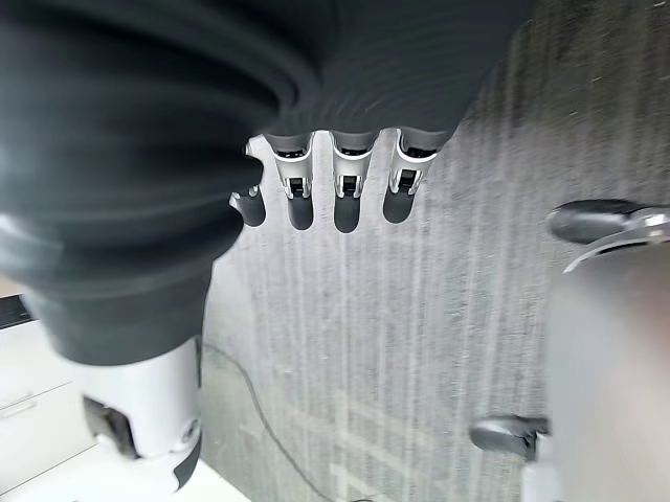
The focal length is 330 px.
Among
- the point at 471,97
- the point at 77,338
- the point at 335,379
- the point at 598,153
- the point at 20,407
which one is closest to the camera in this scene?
the point at 77,338

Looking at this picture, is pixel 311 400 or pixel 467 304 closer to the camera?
pixel 467 304

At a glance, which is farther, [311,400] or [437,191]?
[311,400]

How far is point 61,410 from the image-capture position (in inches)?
63.25

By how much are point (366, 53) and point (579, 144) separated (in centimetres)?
58.3

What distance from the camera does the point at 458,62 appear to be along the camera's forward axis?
0.066 m

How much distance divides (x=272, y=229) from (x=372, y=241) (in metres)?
0.323

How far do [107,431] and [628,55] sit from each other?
25.98 inches

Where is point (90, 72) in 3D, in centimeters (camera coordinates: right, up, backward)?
(-2.6, 2.3, -3.8)

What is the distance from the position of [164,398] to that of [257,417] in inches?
50.13

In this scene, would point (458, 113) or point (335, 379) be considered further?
point (335, 379)

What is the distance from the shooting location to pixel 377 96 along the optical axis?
0.073 metres

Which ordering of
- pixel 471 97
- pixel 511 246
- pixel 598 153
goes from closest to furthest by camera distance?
pixel 471 97 → pixel 598 153 → pixel 511 246

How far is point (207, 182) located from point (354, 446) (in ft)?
3.334

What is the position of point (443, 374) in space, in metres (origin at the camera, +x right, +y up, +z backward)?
(0.266, -0.226, -0.708)

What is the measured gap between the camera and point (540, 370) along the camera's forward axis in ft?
1.919

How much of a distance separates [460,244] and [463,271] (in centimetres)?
5.3

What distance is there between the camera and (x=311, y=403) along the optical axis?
3.283 feet

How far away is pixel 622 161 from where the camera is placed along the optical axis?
0.460 m

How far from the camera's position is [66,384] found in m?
1.613

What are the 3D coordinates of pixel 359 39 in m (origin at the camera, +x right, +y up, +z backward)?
(0.007, 0.039, -0.056)

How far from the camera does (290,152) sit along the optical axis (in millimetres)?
121

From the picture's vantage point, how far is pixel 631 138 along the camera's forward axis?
447 mm
